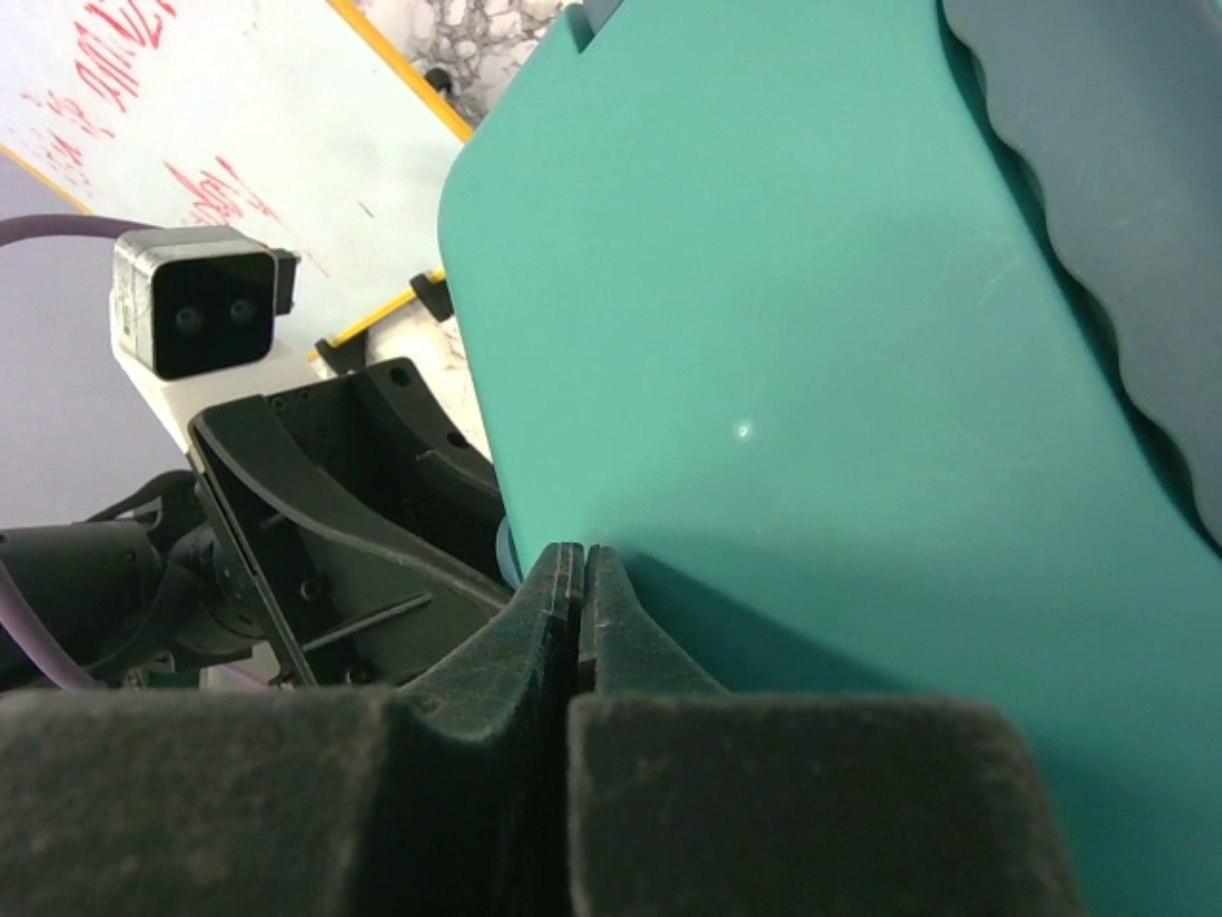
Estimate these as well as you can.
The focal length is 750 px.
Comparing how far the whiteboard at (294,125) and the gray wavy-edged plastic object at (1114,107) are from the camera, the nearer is the gray wavy-edged plastic object.
